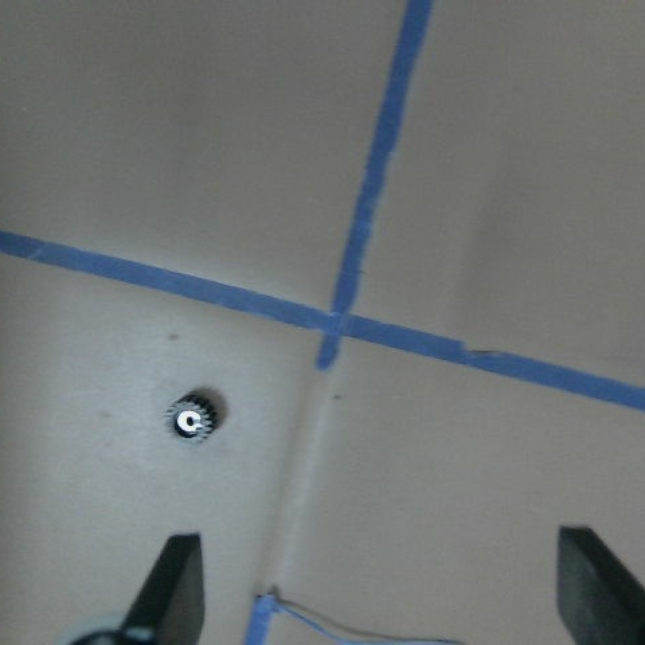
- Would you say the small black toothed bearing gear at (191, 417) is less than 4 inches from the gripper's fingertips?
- No
